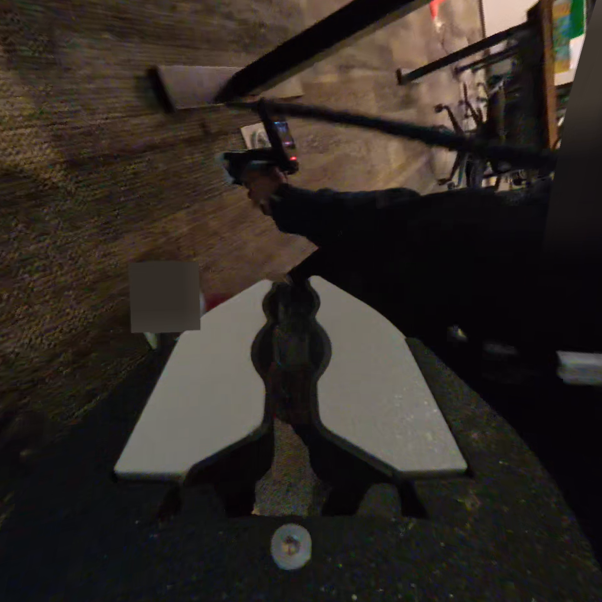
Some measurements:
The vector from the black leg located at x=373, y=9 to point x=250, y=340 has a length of eighty-one centimetres.
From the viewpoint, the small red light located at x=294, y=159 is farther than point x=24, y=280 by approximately sixteen centimetres.
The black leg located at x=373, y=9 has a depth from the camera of sixty-six centimetres.
